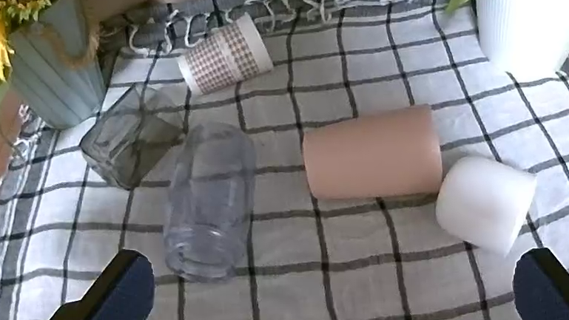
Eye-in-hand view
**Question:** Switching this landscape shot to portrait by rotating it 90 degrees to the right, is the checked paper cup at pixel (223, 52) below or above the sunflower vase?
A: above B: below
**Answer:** B

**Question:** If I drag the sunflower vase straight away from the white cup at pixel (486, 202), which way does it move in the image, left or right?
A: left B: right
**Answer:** A

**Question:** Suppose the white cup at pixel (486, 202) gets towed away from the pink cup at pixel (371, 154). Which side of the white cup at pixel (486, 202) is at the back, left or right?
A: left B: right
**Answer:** A

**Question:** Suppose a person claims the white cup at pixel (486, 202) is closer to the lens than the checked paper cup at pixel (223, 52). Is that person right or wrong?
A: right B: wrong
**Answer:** A

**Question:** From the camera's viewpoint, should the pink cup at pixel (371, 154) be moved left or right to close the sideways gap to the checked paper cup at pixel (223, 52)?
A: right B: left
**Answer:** B

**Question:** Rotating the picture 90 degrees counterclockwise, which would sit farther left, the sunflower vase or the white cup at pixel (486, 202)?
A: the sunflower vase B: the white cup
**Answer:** A

